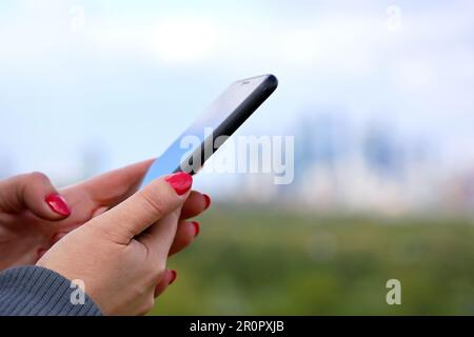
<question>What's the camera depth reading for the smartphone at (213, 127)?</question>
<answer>Its depth is about 595 millimeters.</answer>
